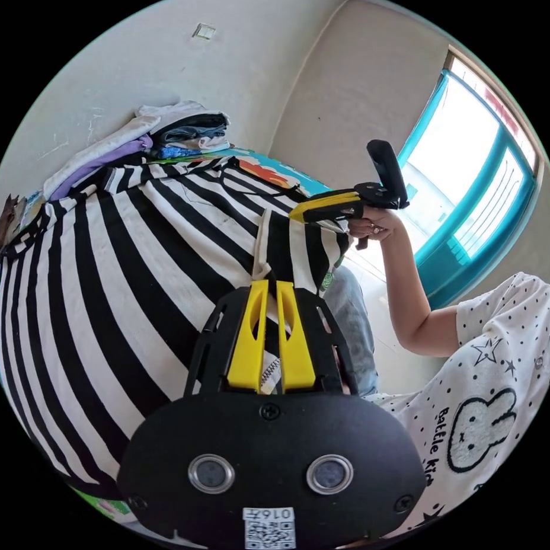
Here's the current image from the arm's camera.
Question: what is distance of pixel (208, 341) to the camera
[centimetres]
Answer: About 7.4 cm.

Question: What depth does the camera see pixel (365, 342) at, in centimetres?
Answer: About 46.1 cm.

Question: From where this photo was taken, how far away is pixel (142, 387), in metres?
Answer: About 0.133 m.

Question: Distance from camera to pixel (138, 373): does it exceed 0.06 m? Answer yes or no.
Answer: Yes.

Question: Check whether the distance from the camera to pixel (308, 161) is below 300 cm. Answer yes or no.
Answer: Yes.

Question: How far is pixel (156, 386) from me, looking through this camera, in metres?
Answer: About 0.141 m.

